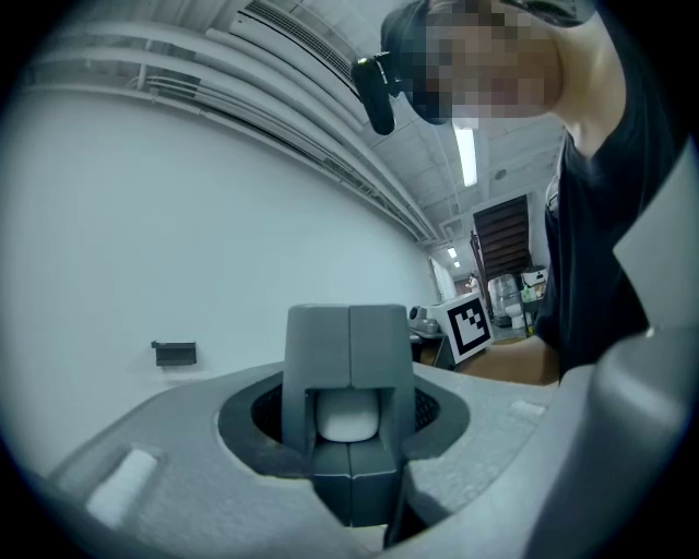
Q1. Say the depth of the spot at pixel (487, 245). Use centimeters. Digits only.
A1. 299.5

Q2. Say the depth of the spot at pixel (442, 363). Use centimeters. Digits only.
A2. 15.7

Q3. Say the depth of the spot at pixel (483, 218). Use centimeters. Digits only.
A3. 276.4

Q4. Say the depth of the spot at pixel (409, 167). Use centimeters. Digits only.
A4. 184.8

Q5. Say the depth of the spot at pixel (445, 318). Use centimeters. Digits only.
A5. 16.2

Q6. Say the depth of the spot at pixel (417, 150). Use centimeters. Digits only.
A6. 157.6

